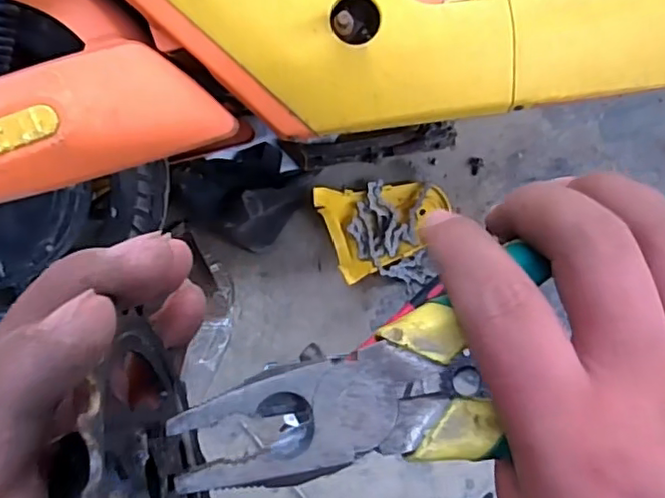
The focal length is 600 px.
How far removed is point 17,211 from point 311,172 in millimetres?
316

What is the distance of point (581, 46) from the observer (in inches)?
19.08

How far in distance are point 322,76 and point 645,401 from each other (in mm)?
407

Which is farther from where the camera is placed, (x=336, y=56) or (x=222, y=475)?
(x=336, y=56)

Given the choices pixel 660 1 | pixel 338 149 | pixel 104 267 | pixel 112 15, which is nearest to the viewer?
pixel 104 267

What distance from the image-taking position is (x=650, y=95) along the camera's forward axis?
2.439 ft

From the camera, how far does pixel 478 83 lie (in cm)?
50.2

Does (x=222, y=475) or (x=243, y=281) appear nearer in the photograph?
(x=222, y=475)

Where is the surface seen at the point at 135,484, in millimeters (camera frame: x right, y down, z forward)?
(-48, 58, 155)

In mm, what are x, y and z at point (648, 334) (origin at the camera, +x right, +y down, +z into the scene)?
(81, 21, 152)

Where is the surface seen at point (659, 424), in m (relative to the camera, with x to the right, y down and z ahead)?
(0.079, 0.042, 0.146)

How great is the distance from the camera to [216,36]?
0.483 meters

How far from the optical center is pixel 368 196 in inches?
28.45

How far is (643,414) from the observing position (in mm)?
146

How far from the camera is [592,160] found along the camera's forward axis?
744mm

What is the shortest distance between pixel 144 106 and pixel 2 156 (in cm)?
11.8

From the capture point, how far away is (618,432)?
14.5 cm

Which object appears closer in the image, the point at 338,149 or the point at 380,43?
the point at 380,43

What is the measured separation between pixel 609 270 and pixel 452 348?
0.049m

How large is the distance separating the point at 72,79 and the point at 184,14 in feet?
0.347

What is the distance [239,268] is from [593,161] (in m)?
0.468

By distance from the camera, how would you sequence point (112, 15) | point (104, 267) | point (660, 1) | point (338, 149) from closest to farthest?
point (104, 267) < point (660, 1) < point (112, 15) < point (338, 149)

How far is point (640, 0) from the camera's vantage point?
469 mm
